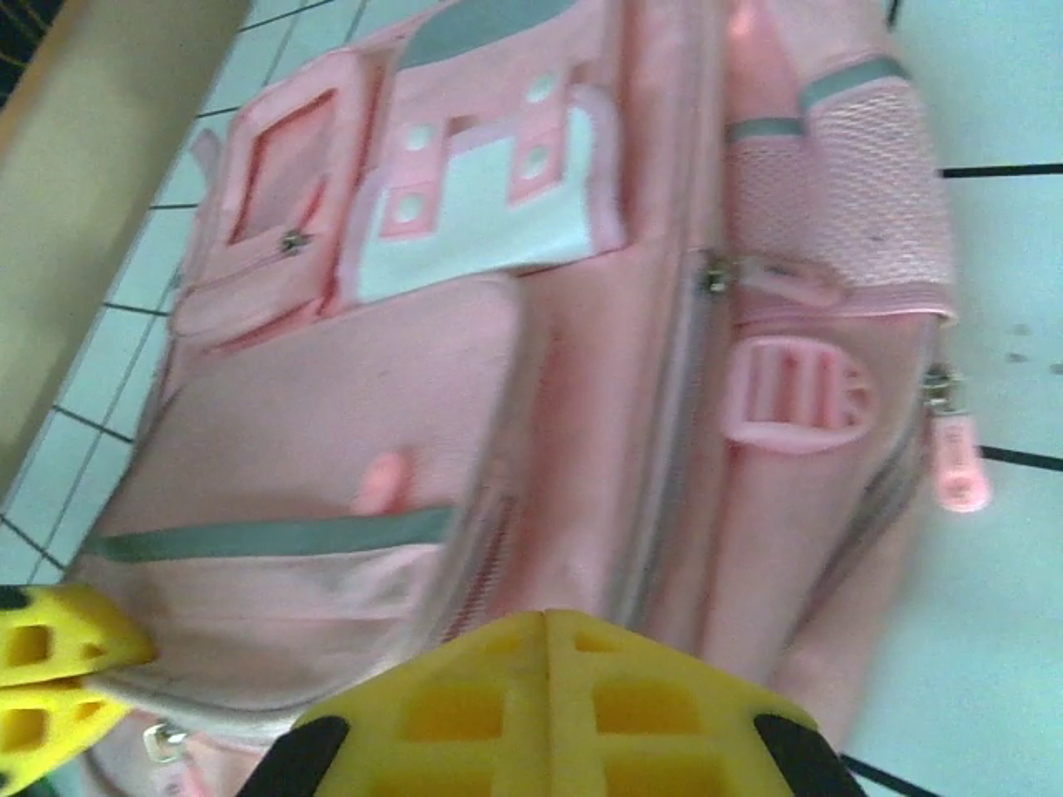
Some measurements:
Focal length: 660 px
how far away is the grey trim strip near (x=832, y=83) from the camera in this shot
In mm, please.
217 mm

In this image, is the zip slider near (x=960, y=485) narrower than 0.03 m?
Yes

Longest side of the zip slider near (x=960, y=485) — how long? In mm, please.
45 mm

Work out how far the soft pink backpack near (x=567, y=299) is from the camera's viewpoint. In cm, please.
19.8 cm

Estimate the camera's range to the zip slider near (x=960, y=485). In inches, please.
7.5 in

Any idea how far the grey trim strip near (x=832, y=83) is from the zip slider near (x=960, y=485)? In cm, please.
13.6 cm

